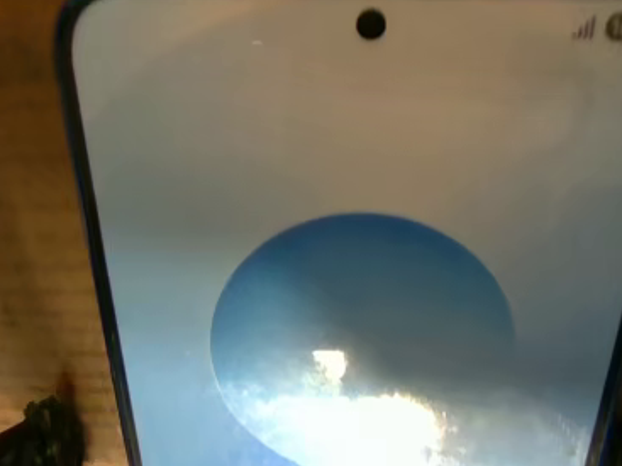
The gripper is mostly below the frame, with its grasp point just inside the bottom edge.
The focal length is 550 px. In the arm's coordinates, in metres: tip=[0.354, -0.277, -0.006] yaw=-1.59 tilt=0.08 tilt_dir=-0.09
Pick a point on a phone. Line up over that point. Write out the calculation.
Phone: pixel (375, 146)
Spot straight below the gripper: (330, 451)
Offset right in the image: about 0.005 m
Offset up in the image: about 0.054 m
Image right, in the arm's axes = (cos(yaw), sin(yaw)) = (cos(-1.59), sin(-1.59)) = (-0.019, -1.000)
Image up, in the arm's axes = (-sin(yaw), cos(yaw)) = (1.000, -0.019)
Move = offset right * image right + offset up * image up = 0.005 * (-0.019, -1.000) + 0.054 * (1.000, -0.019) = (0.054, -0.006) m
New position = tip + move = (0.354, -0.277) + (0.054, -0.006) = (0.408, -0.283) m
Length of the move = sqrt(0.054^2 + (-0.006)^2) = 0.054 m
Lined up already (within 0.02 m)? 0.054 >= 0.02, so no
